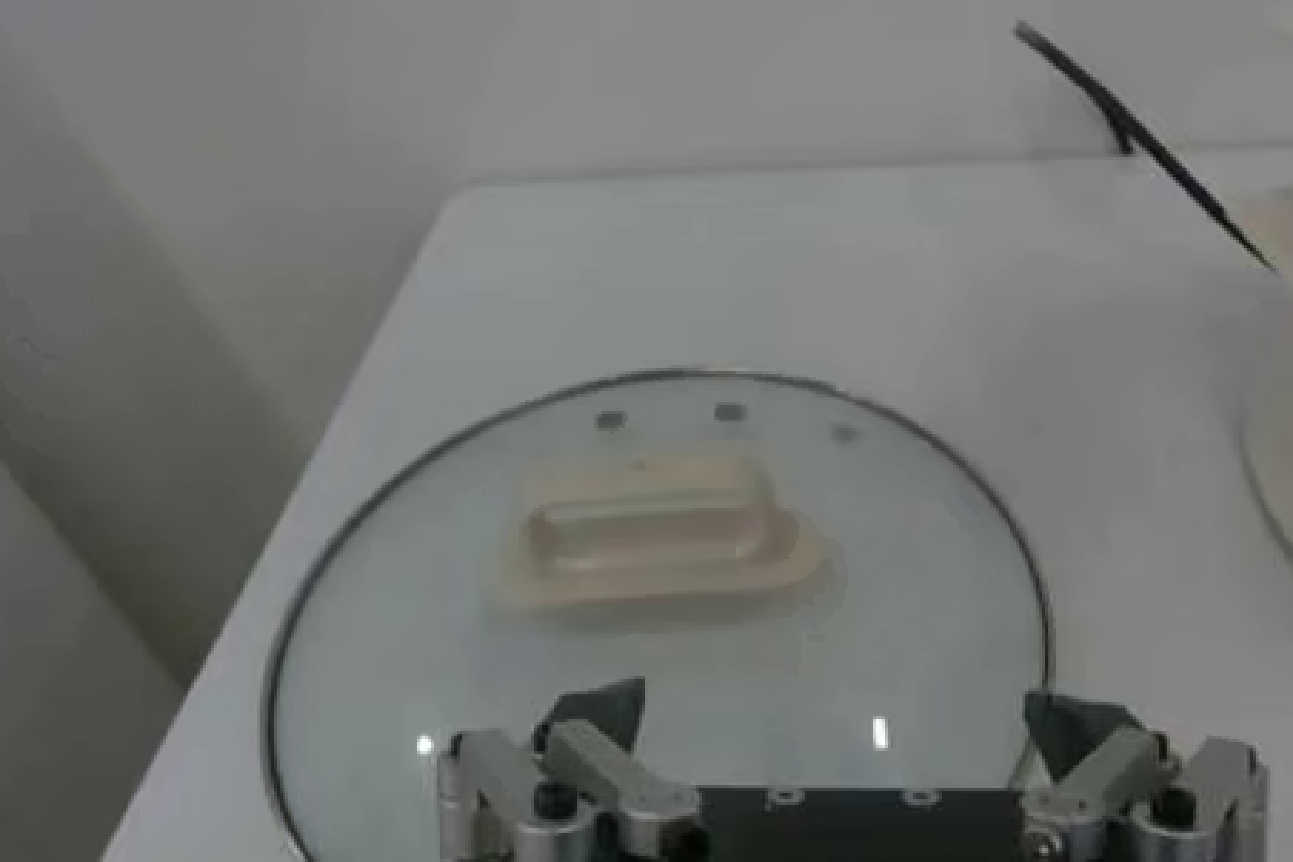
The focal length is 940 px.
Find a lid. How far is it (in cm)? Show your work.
Position in the image: (715, 535)
Endpoints: (267, 774), (1002, 508)
Size in the image = sqrt((1002 - 267)^2 + (774 - 508)^2) = 782 px
Real size: about 28.4 cm
Distance from the camera = focal length * real size / size in the image = 940 * 28.4 / 782 = 34.1 cm
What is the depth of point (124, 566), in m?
0.82
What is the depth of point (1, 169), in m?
0.59
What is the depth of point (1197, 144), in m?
0.64
